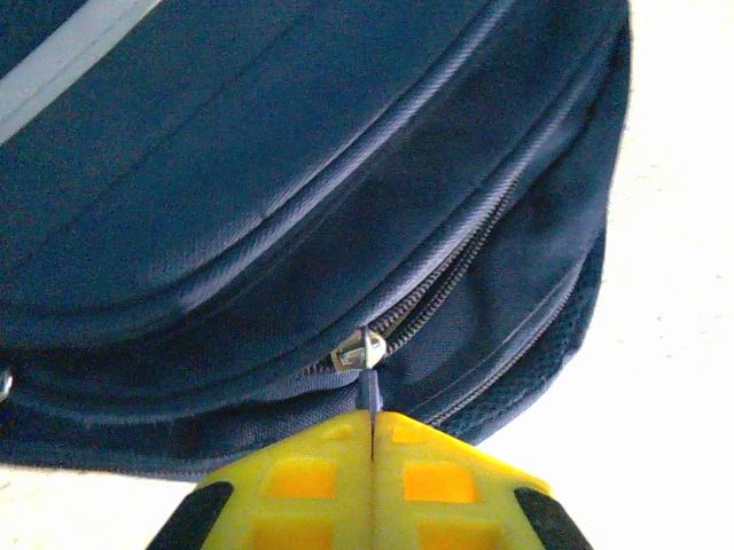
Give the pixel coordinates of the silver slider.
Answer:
[359, 352]

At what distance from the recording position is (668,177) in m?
0.256

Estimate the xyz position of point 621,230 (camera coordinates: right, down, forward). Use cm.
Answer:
(14.0, -2.4, 24.4)

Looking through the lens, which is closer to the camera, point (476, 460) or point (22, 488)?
point (476, 460)

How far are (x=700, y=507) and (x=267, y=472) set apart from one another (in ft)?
0.914

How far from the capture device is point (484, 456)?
7.2cm

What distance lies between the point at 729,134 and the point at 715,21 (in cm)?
7.2

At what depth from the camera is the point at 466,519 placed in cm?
5.7

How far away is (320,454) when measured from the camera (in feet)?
0.237

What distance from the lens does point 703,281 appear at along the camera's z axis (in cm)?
25.4

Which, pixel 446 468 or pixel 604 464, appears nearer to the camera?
pixel 446 468

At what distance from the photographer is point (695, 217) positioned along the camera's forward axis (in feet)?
0.846

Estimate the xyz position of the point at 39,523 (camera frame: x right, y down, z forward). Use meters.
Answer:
(-0.125, 0.095, 0.169)

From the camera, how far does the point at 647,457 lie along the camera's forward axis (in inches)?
9.26

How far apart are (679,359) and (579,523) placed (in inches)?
4.17

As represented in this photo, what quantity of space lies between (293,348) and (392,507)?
72mm

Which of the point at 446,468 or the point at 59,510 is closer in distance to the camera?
the point at 446,468

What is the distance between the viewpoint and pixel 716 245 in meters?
0.259
